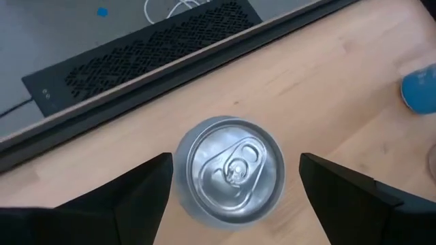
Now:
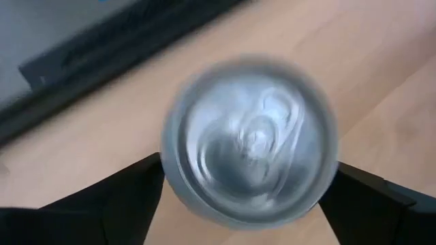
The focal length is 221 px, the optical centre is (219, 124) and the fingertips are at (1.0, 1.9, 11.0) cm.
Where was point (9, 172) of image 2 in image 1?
[40, 178]
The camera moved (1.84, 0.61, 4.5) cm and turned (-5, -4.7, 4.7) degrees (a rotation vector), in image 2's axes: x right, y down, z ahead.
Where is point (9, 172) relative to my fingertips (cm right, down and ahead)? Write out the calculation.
Same point in image 1: (40, 178)
Lens distortion: small
Without the rotation = (40, 178) rotated by (5, 4.7, -4.7) degrees = (75, 168)
Parallax in x = 75 - 9 = 66 px
Pixels from centre = 75 - 219 = -144 px
Depth = (focal length * move right - pixels from centre * move ahead) / parallax = (221 * 1.84 - (-144) * 4.5) / 66 = (406.64 - (-648)) / 66 = 1054.64 / 66 = 16.0 cm
Right of the camera ≈ -15.4 cm
Down from the camera ≈ 3.5 cm
Offset = (right, down, depth) - fingertips = (-15.4, 3.5, 16.0) - (1.0, 1.9, 11.0) = (-16.4, 1.6, 5.0) cm
Is that point where the fingertips would close? no
